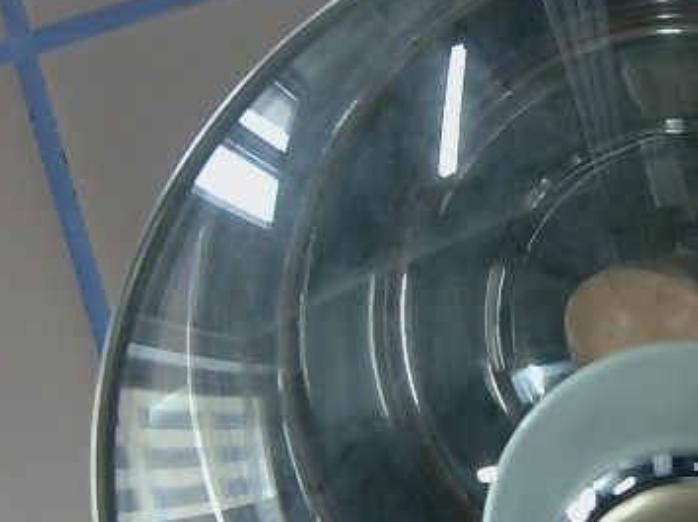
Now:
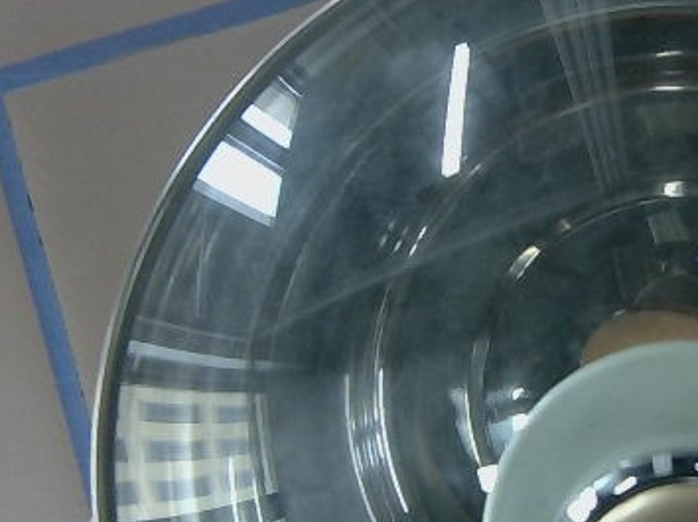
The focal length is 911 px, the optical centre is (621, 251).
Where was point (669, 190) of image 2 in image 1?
[669, 126]
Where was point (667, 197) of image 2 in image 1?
[667, 133]
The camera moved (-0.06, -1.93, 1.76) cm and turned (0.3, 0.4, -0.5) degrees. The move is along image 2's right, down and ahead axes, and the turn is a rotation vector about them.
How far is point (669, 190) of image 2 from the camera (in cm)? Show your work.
Match in image 1: (669, 126)
Lens distortion: small
With the camera's turn undone = (669, 126) rotated by (-0.3, -0.4, 0.5) degrees = (664, 131)
Shift in y = 131 - 190 = -59 px
Pixels from centre = 131 - 251 = -120 px
Depth = (focal length * move down - pixels from centre * move ahead) / shift = (911 * (-1.93) - (-120) * 1.76) / (-59) = (-1758.23 - (-211.2)) / (-59) = -1547.03 / (-59) = 26.2 cm
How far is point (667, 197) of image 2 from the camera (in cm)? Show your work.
Match in image 1: (667, 133)
Lens distortion: small
With the camera's turn undone = (667, 133) rotated by (-0.3, -0.4, 0.5) degrees = (662, 138)
Shift in y = 138 - 197 = -59 px
Pixels from centre = 138 - 251 = -113 px
Depth = (focal length * move down - pixels from centre * move ahead) / shift = (911 * (-1.93) - (-113) * 1.76) / (-59) = (-1758.23 - (-198.88)) / (-59) = -1559.35 / (-59) = 26.4 cm
